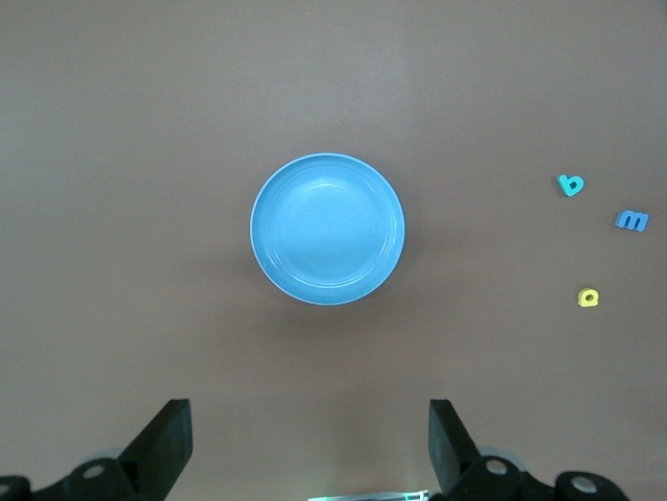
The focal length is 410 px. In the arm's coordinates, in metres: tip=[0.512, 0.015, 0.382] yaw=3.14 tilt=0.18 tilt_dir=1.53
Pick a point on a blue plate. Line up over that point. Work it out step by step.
Blue plate: at (327, 224)
Going straight down, the gripper lands at: (330, 225)
Error right in the picture ≈ -0.004 m
Error up in the picture ≈ 0.001 m
Picture right, in the arm's axes = (cos(yaw), sin(yaw)) = (cos(3.14), sin(3.14)) = (-1.000, 0.002)
Picture up, in the arm's axes = (-sin(yaw), cos(yaw)) = (-0.002, -1.000)
Move = error right × picture right + error up × picture up = -0.004 × (-1.000, 0.002) + 0.001 × (-0.002, -1.000) = (0.004, -0.001) m
New position = tip + move = (0.512, 0.015) + (0.004, -0.001) = (0.516, 0.014) m
Distance to move = √(0.004² + (-0.001)²) = 0.004 m
Lined up before the move (within 0.02 m)? 0.004 < 0.02, so yes
